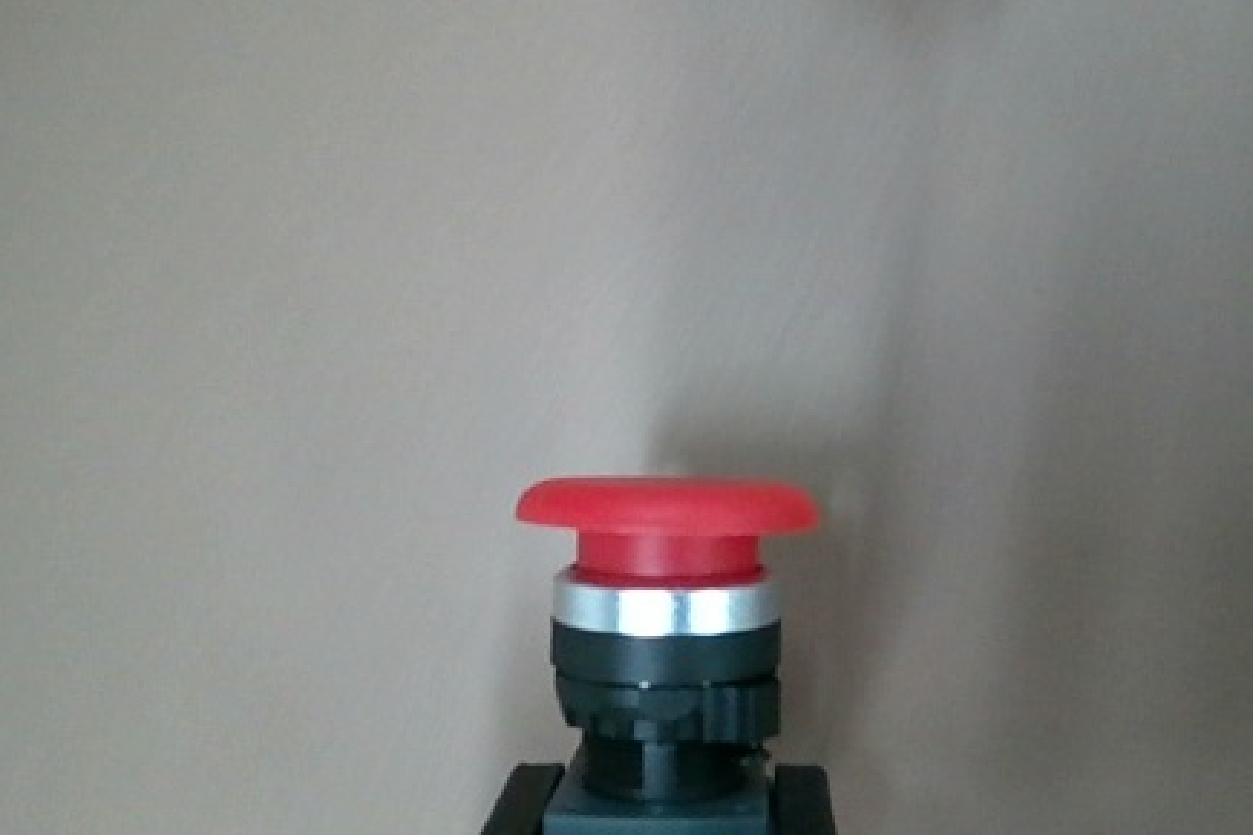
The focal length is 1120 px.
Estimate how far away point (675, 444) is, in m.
0.189
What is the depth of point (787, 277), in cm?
18.8
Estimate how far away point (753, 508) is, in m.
0.136
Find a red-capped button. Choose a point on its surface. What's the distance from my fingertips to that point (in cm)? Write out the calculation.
Where the fingertips would meet: at (664, 831), depth ≈ 16.4 cm
Red-capped button: at (663, 534), depth ≈ 13.4 cm
Ahead = object depth - fingertip depth = 13.4 - 16.4 = -3.0 cm
Right of the fingertips ≈ 0.2 cm
Down from the fingertips ≈ -4.7 cm
Total distance = √(ahead² + right² + down²) = √((-3.0)² + 0.2² + (-4.7)²) = 5.6 cm
